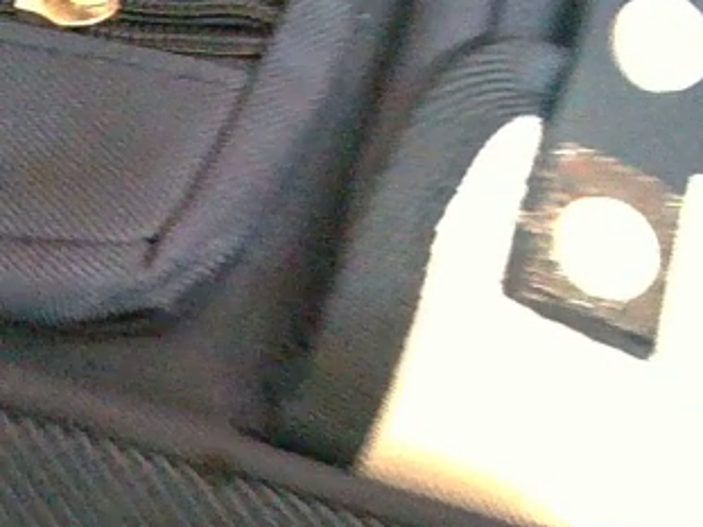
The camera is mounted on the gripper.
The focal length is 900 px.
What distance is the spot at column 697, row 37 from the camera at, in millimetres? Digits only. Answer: 152
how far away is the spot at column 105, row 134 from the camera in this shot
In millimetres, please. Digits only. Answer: 123
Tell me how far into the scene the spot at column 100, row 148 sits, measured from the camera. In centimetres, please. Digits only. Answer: 12.2
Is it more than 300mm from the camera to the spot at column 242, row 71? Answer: No.
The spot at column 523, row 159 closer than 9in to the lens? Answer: Yes.
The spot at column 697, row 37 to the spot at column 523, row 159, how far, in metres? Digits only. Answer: 0.039
